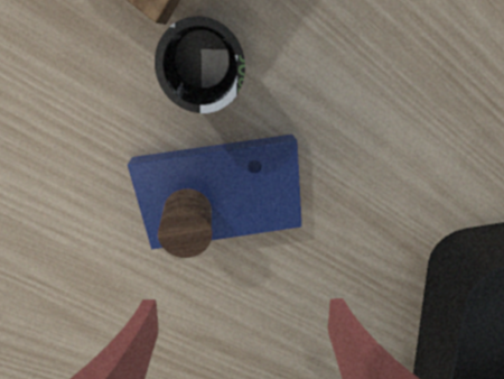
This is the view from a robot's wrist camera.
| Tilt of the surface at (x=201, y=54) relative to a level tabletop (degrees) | 0° |
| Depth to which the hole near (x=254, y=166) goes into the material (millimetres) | 4 mm |
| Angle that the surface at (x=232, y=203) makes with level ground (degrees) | 0° |
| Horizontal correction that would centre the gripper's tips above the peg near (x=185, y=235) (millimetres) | 26 mm |
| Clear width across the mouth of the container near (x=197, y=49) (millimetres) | 31 mm |
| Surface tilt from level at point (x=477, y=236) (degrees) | 90° |
